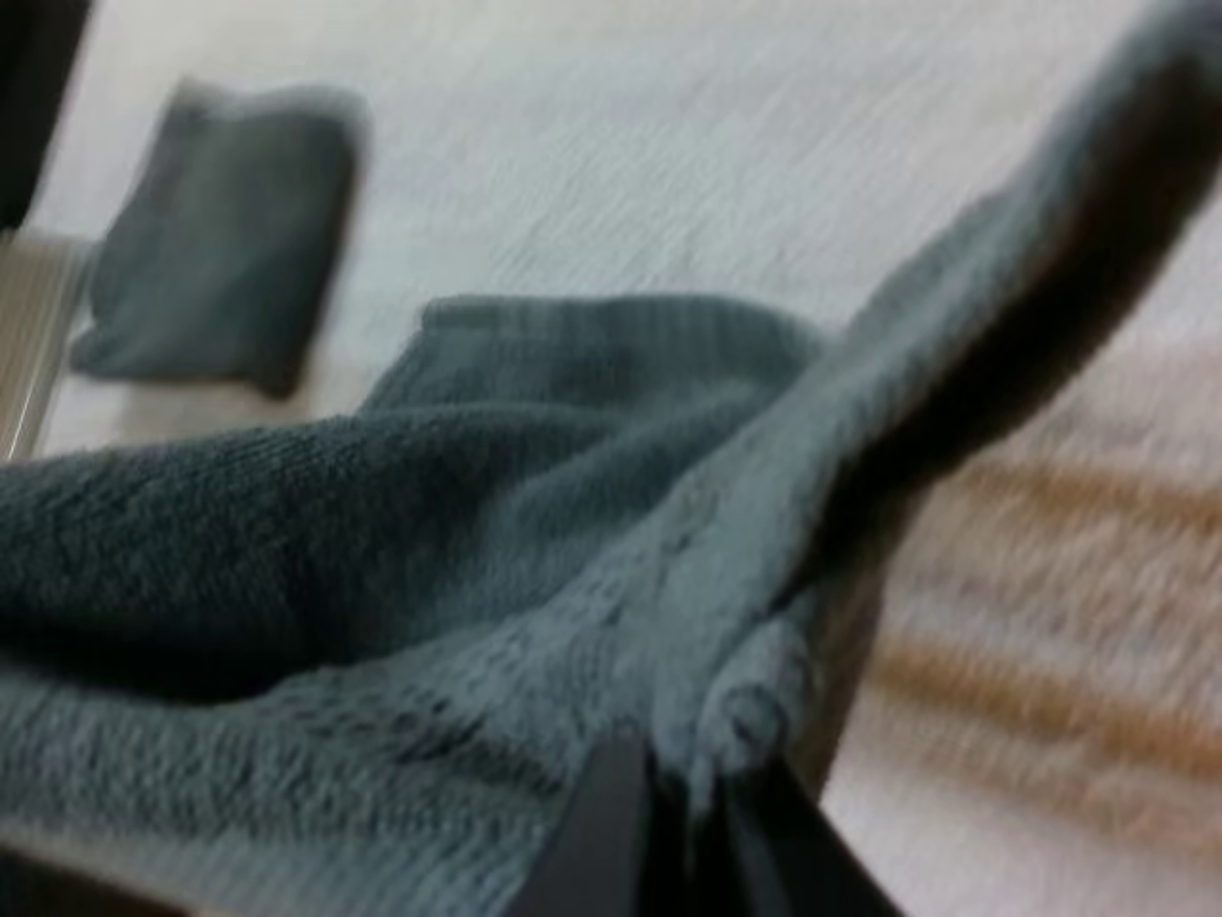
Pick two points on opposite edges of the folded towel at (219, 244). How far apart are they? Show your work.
Physical size ≈ 13.5 cm
Edge pixels: (188, 382), (253, 96)
Size in pixels = √((253 - 188)² + (382 - 96)²) = 293 px
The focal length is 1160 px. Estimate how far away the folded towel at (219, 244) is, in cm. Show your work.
Depth = focal length · physical size / size in pixels = 1160 · 13.5 / 293 = 53.4 cm
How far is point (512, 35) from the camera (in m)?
0.48
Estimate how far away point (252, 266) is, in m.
0.50
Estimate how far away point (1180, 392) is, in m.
0.33
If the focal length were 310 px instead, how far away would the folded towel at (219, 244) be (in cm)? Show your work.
Depth = focal length · physical size / size in pixels = 310 · 13.5 / 293 = 14.3 cm
